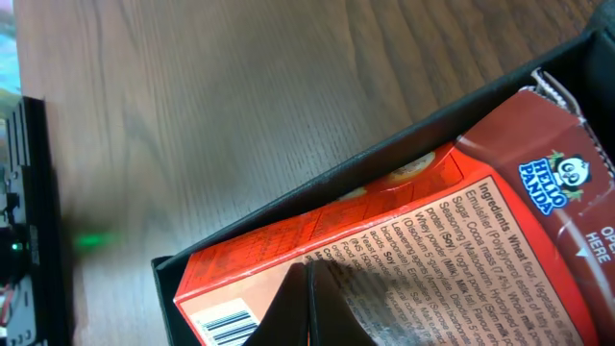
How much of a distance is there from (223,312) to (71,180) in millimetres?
350

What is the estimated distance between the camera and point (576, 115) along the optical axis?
0.215ft

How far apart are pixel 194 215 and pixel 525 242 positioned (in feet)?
0.753

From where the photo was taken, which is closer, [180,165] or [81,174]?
[180,165]

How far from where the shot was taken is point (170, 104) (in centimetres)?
28.0

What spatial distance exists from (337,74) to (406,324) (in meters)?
0.155

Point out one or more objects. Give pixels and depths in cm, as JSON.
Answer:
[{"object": "container wall", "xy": [404, 144], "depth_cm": 9.5}, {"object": "green light", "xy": [14, 246], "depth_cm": 33.0}]

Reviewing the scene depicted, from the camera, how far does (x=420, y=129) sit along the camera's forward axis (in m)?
0.094

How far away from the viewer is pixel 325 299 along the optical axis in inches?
2.70

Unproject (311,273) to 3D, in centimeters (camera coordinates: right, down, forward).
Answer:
(0.2, 2.7, 8.4)

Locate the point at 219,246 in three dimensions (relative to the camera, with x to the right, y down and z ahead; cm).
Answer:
(-3.5, 3.1, 12.7)

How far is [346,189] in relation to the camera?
111 mm

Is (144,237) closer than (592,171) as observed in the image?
No

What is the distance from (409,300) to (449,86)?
124mm

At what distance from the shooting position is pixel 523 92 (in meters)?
0.075

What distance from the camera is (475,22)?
0.161 meters

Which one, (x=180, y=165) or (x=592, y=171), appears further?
(x=180, y=165)

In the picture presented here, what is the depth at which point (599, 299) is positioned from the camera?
6.6cm
